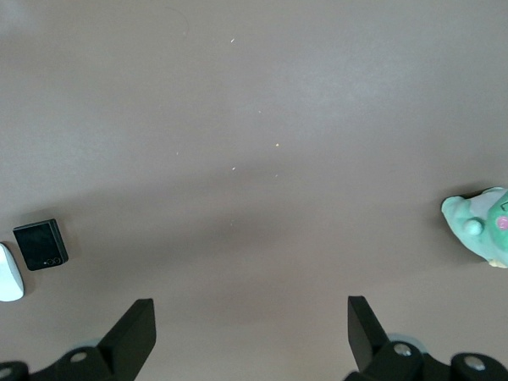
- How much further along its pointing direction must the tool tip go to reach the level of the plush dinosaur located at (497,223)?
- Approx. 24.2 cm.
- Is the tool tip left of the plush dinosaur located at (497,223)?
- Yes.
